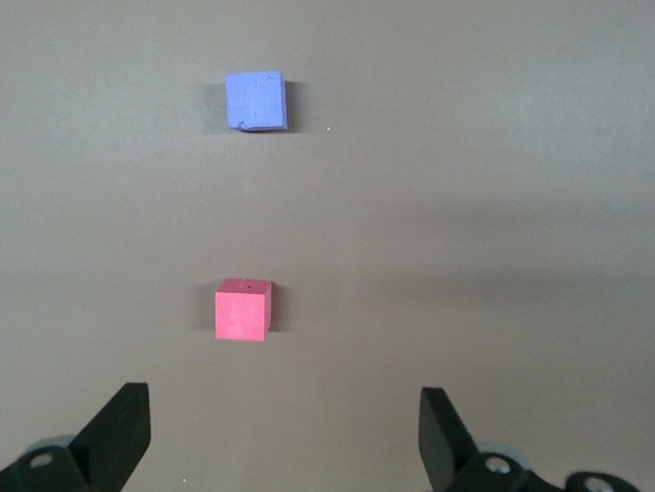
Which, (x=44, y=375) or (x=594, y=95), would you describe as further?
(x=44, y=375)

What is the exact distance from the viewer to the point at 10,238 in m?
0.592

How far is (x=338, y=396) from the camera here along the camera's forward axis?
24.87 inches

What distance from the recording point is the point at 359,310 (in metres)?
0.608

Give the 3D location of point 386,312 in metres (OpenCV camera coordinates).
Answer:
(0.077, 0.087, 0.608)

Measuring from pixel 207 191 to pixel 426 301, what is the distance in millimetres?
317

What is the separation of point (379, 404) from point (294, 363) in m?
0.131

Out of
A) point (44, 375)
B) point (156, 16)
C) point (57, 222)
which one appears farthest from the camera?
point (44, 375)

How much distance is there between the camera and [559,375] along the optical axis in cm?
62.4

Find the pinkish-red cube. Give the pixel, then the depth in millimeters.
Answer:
(243, 308), 547 millimeters

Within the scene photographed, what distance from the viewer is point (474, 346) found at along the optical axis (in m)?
0.616

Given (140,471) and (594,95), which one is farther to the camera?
(140,471)

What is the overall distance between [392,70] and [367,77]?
0.101ft

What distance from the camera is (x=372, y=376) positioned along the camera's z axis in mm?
626

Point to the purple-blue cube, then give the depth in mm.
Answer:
[255, 102], 502 mm

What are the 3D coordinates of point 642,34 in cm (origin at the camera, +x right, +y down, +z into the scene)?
(37.0, -24.8, 54.2)

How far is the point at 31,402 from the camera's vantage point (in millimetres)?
637

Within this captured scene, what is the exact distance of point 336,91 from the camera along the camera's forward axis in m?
0.555

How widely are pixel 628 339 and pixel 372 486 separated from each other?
1.316 feet
